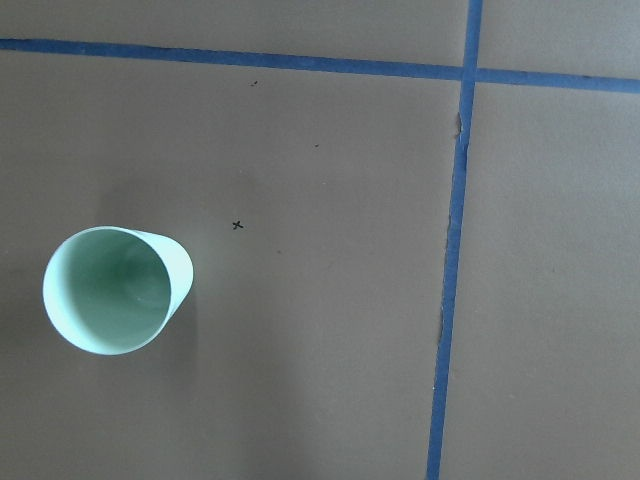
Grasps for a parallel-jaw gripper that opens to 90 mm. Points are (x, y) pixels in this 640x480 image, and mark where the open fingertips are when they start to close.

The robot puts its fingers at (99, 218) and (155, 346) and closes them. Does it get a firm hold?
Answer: Yes

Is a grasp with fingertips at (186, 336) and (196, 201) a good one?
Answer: No

